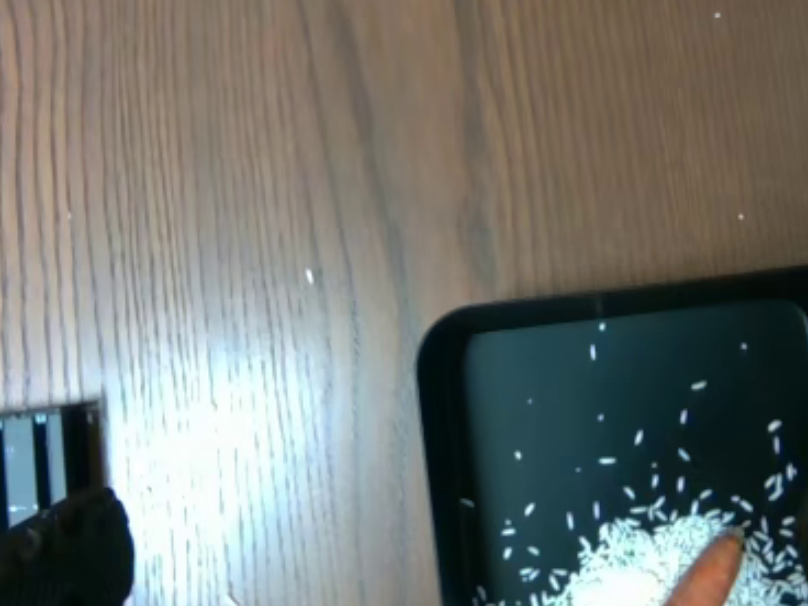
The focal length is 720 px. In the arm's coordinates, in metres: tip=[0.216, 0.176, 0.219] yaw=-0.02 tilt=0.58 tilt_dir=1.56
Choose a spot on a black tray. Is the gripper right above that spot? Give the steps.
Black tray: at (769, 334)
Where the gripper would land: (460, 412)
Error right in the picture: about 0.139 m
Error up in the picture: about 0.036 m
Picture right, in the arm's axes = (cos(yaw), sin(yaw)) = (cos(-0.02), sin(-0.02)) = (1.000, -0.020)
Picture up, in the arm's axes = (-sin(yaw), cos(yaw)) = (0.020, 1.000)
Move = error right * picture right + error up * picture up = 0.139 * (1.000, -0.020) + 0.036 * (0.020, 1.000) = (0.140, 0.033) m
New position = tip + move = (0.216, 0.176) + (0.140, 0.033) = (0.356, 0.209) m
Length of the move = sqrt(0.140^2 + 0.033^2) = 0.144 m
Lined up (within 0.02 m)? 0.144 >= 0.02, so no
